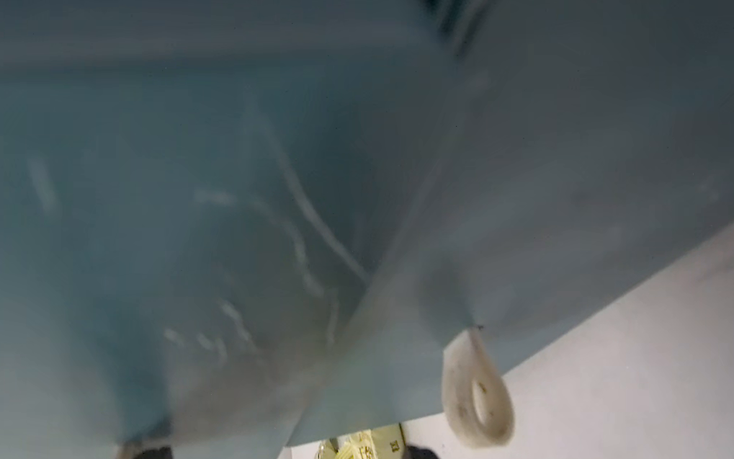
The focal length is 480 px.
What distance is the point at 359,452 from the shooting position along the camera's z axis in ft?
0.951

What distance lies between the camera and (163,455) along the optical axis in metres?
0.088

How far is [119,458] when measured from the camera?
96mm

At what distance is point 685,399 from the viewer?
0.119m

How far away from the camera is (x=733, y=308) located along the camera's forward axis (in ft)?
0.351
